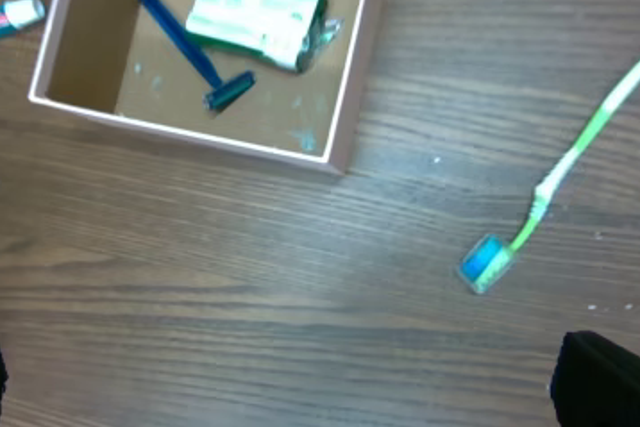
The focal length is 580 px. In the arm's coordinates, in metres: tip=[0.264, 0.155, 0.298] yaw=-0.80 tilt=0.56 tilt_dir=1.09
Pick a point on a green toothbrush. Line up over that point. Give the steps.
Green toothbrush: at (490, 259)
Going straight down, the gripper lands at: (356, 248)
Gap right in the picture ≈ 0.086 m
Gap up in the picture ≈ -0.006 m
Picture right, in the arm's axes = (cos(yaw), sin(yaw)) = (cos(-0.80), sin(-0.80)) = (0.697, -0.717)
Picture up, in the arm's axes = (-sin(yaw), cos(yaw)) = (0.717, 0.697)
Move = gap right * picture right + gap up * picture up = 0.086 * (0.697, -0.717) + (-0.006) * (0.717, 0.697) = (0.056, -0.066) m
Target = tip + move = (0.264, 0.155) + (0.056, -0.066) = (0.320, 0.089) m
Length of the move = sqrt(0.056^2 + (-0.066)^2) = 0.087 m
Lined up to begin with (within 0.02 m)? 0.087 >= 0.02, so no
